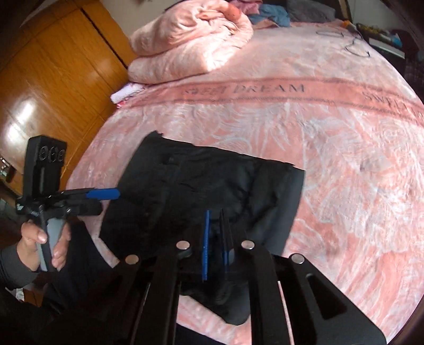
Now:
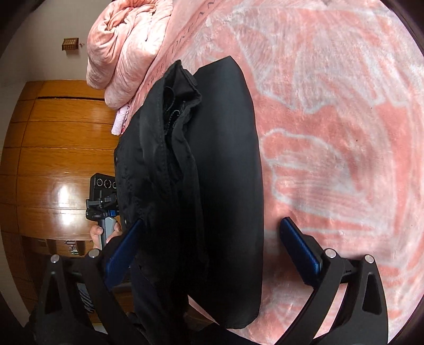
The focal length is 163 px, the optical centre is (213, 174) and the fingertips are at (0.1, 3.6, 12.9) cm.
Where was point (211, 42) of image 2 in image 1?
[283, 127]
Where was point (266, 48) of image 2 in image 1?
[318, 173]
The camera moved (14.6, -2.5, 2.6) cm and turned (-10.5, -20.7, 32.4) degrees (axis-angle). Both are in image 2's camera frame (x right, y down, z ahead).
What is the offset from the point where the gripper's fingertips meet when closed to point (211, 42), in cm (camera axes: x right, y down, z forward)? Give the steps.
Match in image 1: (283, 127)
Lens distortion: too large to triangulate
Depth by eye ≈ 19.1 cm
Right of the camera ≈ -0.2 cm
Down from the camera ≈ -20.4 cm
Offset = (right, down, depth) - fingertips = (-0.2, -20.4, 19.1) - (0.1, 3.6, 12.9) = (-0.3, -24.0, 6.2) cm
Between the fingers? no
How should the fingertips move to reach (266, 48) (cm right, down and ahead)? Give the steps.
Match in image 1: (318, 173)
Lens distortion: too large to triangulate
Depth by eye ≈ 11.7 cm
Right of the camera ≈ 5.1 cm
Down from the camera ≈ -12.1 cm
Offset = (right, down, depth) - fingertips = (5.1, -12.1, 11.7) - (0.1, 3.6, 12.9) = (5.0, -15.7, -1.2) cm
Between the fingers? no
